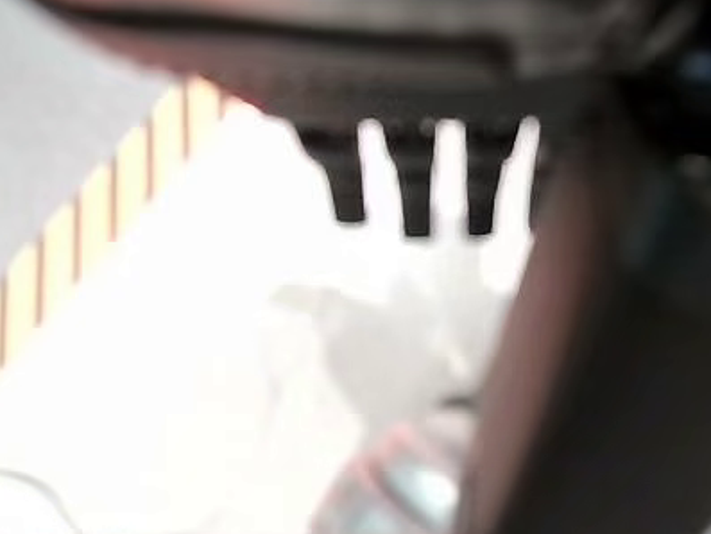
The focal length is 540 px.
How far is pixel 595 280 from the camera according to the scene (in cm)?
5.6

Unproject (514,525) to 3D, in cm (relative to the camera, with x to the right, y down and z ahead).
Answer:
(2.6, 4.3, 8.4)

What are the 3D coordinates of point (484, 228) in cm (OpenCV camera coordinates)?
(4.5, -1.3, 18.3)

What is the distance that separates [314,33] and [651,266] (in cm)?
3.9

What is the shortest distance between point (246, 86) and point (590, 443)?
0.198 feet

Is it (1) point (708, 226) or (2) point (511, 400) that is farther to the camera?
(2) point (511, 400)

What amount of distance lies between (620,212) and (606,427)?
29 mm

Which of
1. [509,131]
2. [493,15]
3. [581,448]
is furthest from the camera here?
[509,131]

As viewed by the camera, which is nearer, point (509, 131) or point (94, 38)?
point (94, 38)

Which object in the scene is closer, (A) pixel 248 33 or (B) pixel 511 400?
(A) pixel 248 33

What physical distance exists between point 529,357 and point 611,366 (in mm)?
14

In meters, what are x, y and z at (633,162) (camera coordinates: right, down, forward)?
(0.027, -0.010, 0.050)

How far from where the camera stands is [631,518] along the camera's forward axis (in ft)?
0.235

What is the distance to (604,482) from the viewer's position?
6.9cm

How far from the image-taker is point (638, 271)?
51 millimetres

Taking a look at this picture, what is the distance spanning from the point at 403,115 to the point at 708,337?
45mm

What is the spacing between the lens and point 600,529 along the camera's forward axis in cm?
7.5

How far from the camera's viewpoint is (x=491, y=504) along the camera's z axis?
0.288 ft

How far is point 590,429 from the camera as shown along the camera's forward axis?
0.212 ft

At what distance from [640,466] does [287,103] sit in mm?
65

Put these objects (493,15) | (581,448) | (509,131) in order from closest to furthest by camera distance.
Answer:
(493,15)
(581,448)
(509,131)

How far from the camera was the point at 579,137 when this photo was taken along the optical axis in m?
0.060

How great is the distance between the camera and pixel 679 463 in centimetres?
6.2
